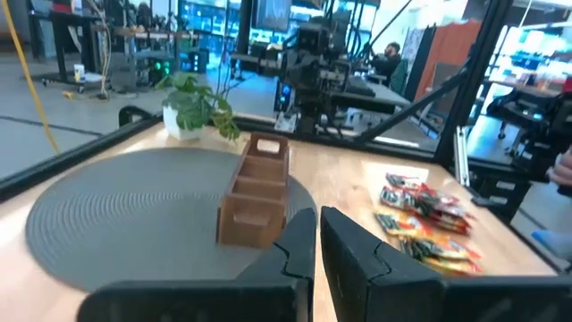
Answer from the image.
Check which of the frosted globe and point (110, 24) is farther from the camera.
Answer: can't see any frosted globe
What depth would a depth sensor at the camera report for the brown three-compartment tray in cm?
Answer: 37.6 centimetres
